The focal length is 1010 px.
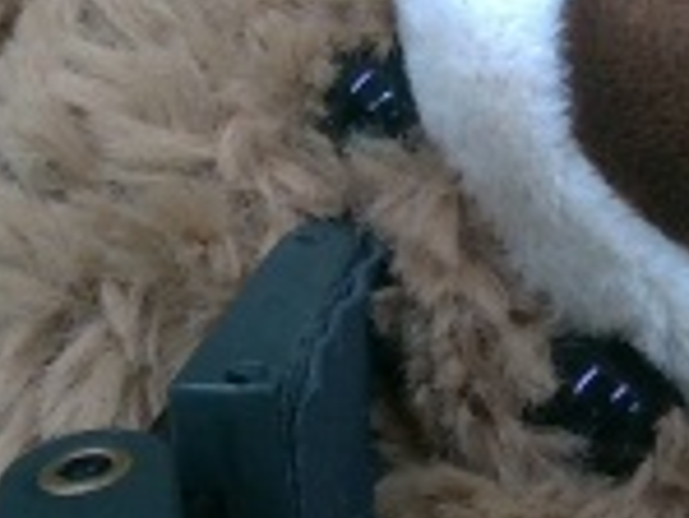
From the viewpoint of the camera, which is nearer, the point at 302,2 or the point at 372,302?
the point at 372,302

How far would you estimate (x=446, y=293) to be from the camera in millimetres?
96

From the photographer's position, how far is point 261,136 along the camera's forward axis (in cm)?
11.0

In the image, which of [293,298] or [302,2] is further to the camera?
[302,2]

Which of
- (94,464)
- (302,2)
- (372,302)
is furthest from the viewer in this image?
(302,2)

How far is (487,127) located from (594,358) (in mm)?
24

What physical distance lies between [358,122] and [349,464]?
0.038 metres

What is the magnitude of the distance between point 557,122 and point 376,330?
0.026 m

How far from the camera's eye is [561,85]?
0.297 feet

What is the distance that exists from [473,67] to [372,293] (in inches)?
0.92

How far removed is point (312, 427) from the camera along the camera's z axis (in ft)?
0.261

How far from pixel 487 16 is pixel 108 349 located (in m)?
0.050

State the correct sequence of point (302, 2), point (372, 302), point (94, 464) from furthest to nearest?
point (302, 2), point (372, 302), point (94, 464)

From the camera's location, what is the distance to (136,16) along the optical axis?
0.391 feet

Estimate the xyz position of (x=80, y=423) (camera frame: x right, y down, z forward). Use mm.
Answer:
(-24, 16, 104)

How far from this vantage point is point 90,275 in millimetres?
109

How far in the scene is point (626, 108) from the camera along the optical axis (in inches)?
3.50

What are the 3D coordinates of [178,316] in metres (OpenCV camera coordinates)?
(-0.016, 0.006, 0.107)

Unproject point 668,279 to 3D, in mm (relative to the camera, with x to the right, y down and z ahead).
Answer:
(30, 2, 89)

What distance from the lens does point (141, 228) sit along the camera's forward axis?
0.354 ft

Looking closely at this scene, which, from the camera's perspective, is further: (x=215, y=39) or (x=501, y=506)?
(x=215, y=39)

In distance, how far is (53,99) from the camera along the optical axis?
114 millimetres
